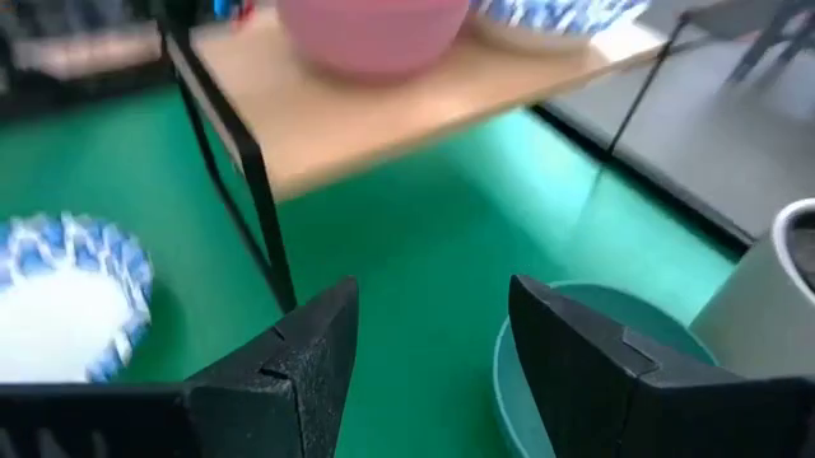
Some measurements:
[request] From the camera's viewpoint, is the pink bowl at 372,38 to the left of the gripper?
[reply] yes
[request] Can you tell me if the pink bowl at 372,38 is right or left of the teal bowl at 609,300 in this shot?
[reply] left
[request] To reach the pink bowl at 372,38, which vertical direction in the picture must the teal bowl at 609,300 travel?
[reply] up
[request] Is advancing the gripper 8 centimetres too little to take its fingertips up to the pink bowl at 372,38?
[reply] yes
